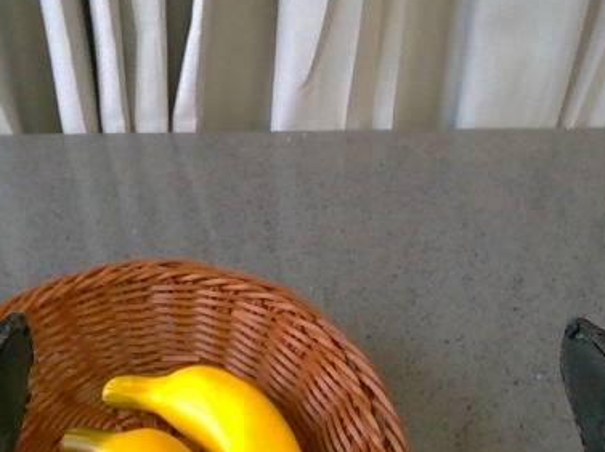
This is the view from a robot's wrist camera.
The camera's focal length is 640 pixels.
Because of the banana @ (209, 404), which side of the frame is the risky lane, left or right?
A. right B. left
B
Is the right half of the image free of the banana @ (209, 404)?
A. no B. yes
B
